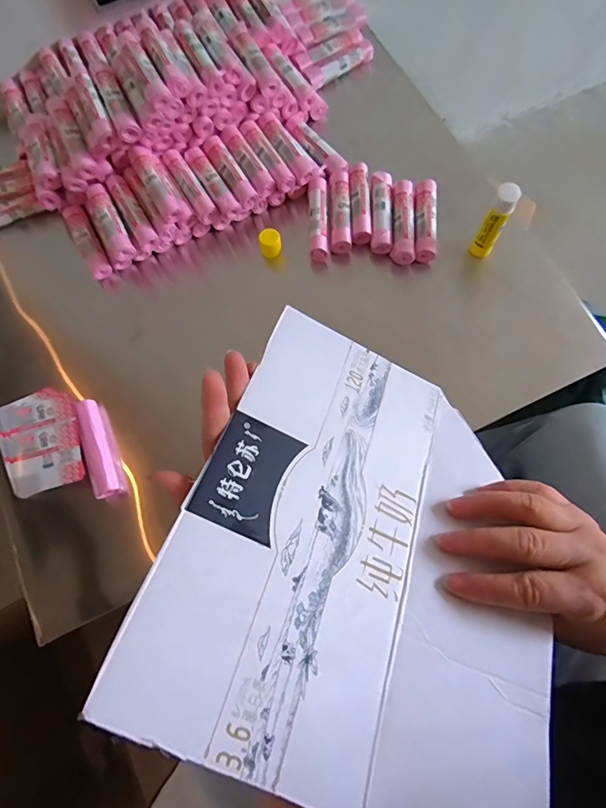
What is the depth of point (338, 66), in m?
0.725
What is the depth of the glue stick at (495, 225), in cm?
57.8
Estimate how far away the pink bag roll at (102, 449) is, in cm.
54.7
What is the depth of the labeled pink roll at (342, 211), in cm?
64.5
